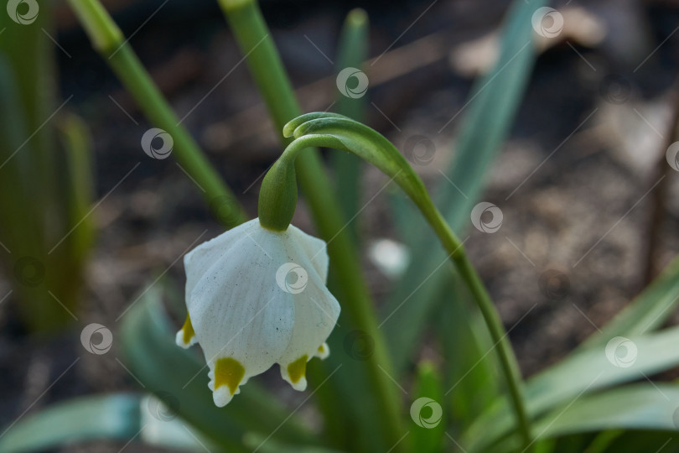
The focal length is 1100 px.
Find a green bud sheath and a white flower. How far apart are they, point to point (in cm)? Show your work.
Green bud sheath: pixel (278, 195), depth ~ 13.2 cm
White flower: pixel (257, 304), depth ~ 13.3 cm
Gap in the image plane ~ 1.3 cm
Depth gap = 13.3 - 13.2 = 0.1 cm
Straight-line distance = sqrt(gap in the image plane**2 + depth gap**2) = sqrt(1.3**2 + 0.1**2) = 1.3 cm
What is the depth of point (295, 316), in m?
0.134
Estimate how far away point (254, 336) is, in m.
0.132
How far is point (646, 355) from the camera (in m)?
0.185
